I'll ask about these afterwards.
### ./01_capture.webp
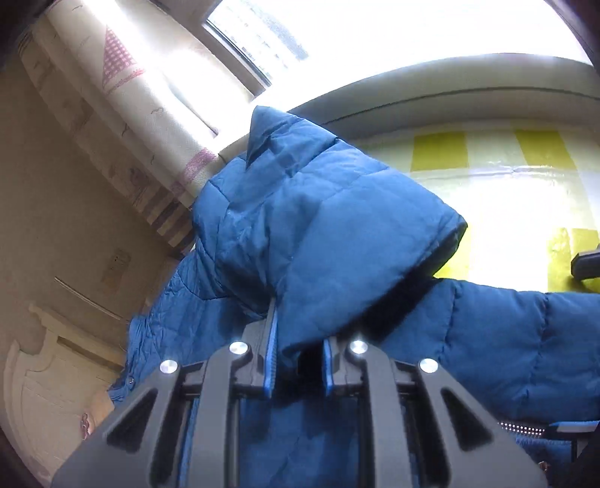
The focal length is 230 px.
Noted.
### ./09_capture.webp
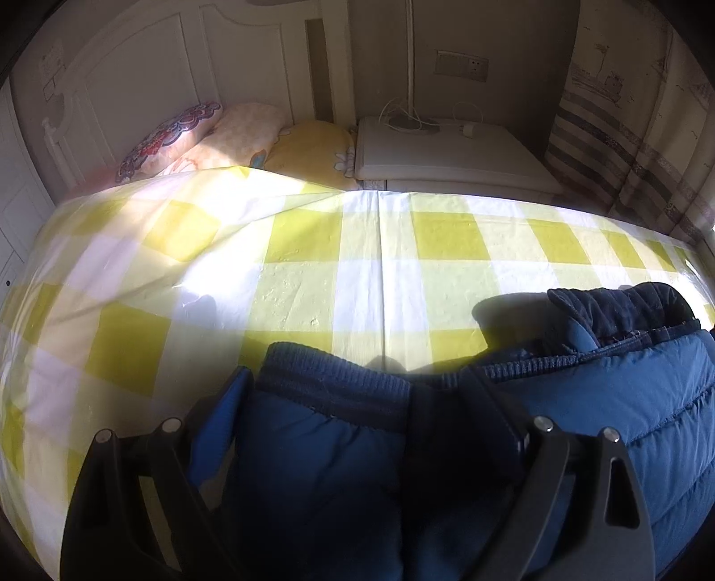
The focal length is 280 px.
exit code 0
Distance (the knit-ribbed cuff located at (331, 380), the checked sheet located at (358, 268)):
9.8 cm
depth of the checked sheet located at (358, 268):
19.1 cm
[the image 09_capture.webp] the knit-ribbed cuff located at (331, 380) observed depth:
11.0 cm
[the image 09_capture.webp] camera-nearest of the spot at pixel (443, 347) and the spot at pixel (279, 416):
the spot at pixel (279, 416)
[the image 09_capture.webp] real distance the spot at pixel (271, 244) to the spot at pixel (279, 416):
14.3 cm
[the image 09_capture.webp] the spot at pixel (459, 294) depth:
17.4 cm
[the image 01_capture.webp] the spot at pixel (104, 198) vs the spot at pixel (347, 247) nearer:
the spot at pixel (347, 247)
